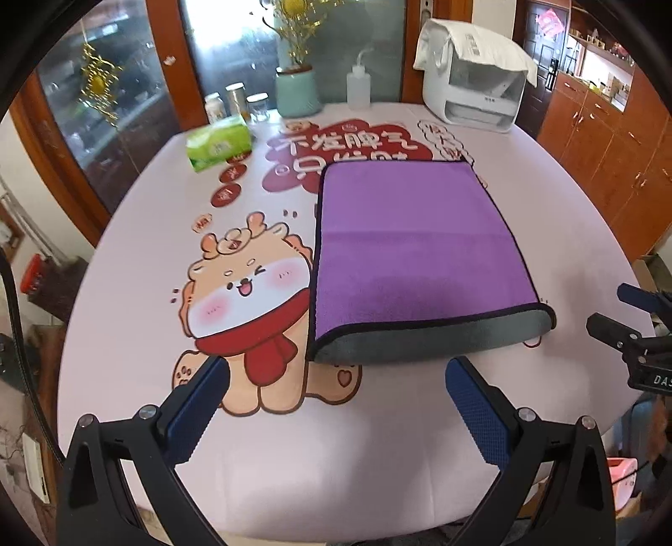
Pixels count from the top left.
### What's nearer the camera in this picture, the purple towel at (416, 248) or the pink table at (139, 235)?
the purple towel

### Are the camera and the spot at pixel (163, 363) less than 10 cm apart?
no

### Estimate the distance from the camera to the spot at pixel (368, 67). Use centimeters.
54.7 cm

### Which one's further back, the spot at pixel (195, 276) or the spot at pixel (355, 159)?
the spot at pixel (355, 159)

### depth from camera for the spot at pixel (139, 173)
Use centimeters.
74.2 cm

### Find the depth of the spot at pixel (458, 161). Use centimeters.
41.3 cm

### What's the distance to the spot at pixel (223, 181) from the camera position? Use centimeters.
41.8 cm

